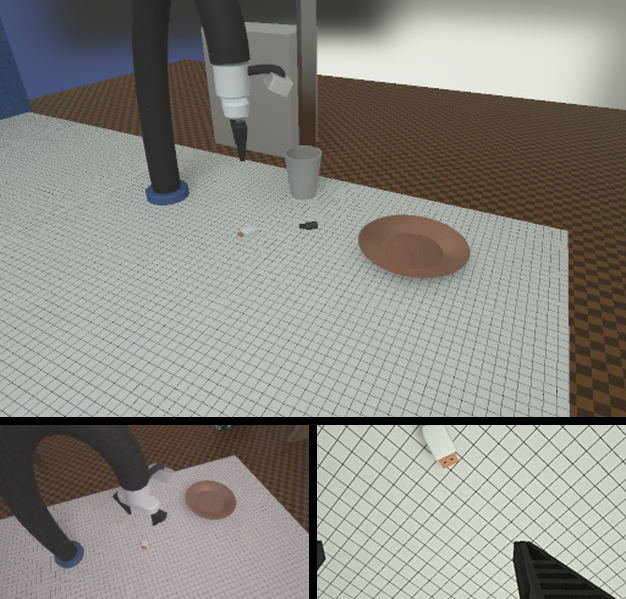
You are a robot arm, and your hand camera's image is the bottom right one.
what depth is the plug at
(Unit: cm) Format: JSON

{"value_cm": 26.2}

